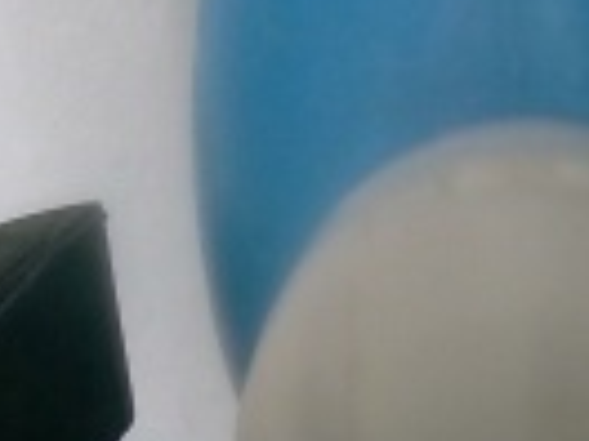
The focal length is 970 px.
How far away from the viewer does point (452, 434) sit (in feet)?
0.191

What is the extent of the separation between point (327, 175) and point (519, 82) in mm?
16

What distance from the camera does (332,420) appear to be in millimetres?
64

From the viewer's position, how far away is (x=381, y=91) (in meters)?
0.074

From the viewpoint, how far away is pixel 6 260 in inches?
3.34

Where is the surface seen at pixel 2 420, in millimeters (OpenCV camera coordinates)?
(-21, 15, 80)

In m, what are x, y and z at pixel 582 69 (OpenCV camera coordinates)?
(0.022, -0.011, 0.070)

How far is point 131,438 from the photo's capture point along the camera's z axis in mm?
308

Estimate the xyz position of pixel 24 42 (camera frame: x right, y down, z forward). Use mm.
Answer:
(-70, -48, 280)

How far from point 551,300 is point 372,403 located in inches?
0.50

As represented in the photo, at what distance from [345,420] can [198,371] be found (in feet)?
0.785

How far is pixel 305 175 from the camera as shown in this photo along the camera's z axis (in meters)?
0.077

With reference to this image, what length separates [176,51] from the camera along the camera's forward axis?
0.273 m

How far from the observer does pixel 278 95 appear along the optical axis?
8.0 centimetres

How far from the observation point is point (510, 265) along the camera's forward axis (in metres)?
0.059
